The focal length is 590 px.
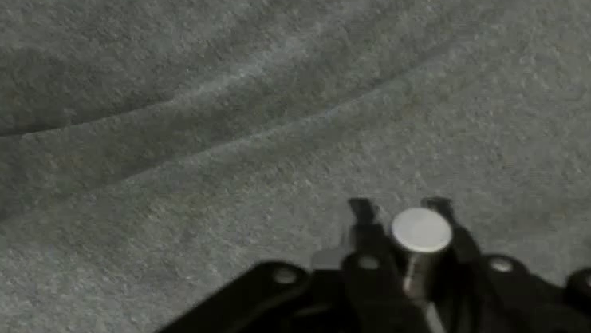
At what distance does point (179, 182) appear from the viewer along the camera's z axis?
35.6 centimetres

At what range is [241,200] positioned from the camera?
14.09 inches

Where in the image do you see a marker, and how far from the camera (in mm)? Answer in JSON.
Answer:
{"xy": [420, 247], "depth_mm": 139}

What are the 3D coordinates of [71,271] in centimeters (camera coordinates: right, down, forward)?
(-13.7, 6.4, 35.9)

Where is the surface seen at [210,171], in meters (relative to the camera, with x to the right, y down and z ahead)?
(-0.051, 0.003, 0.355)

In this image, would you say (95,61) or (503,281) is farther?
(95,61)

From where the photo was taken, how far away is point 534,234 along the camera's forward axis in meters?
0.365

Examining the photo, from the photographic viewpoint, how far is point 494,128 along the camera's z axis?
359mm

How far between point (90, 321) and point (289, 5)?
22.8cm

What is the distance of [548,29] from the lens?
354mm

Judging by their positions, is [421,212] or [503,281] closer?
[503,281]

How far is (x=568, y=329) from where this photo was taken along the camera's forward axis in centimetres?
9.7

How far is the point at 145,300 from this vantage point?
36.0 cm

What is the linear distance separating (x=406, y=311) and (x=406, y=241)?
0.131 ft

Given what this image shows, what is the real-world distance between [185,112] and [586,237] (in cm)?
26.1

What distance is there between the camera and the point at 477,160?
1.181 ft

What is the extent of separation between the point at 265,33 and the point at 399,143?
0.343 ft
